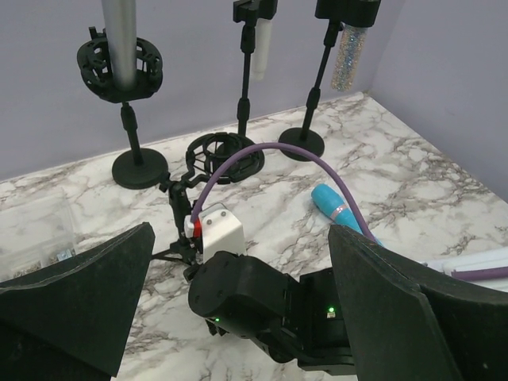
In the direction the fingers point, how far is the microphone @ column 119, row 55 ahead of the jaws? A rough figure will do. Use a full sentence.
Counting only the direction the gripper points, the microphone @ column 119, row 55 is ahead of the jaw tips by 29 cm.

Left of the end effector or right of it, where's the microphone @ column 119, row 55? Use a full sentence.
With respect to the fingers, the microphone @ column 119, row 55 is located on the left.

